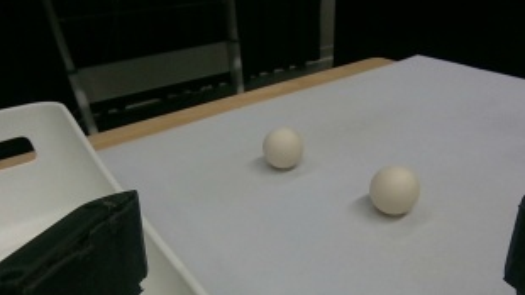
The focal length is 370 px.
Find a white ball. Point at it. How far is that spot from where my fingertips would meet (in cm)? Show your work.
Where the fingertips would meet: at (324, 214), depth ≈ 11.2 cm
White ball: at (395, 189), depth ≈ 27.9 cm
Forward = object depth - fingertip depth = 27.9 - 11.2 = 16.7 cm
Right of the fingertips ≈ 7.0 cm
Down from the fingertips ≈ -1.0 cm
Distance = √(forward² + right² + down²) = √(16.7² + 7.0² + (-1.0)²) = 18.1 cm
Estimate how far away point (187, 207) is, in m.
0.313
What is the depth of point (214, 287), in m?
0.241
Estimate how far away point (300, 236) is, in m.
0.282
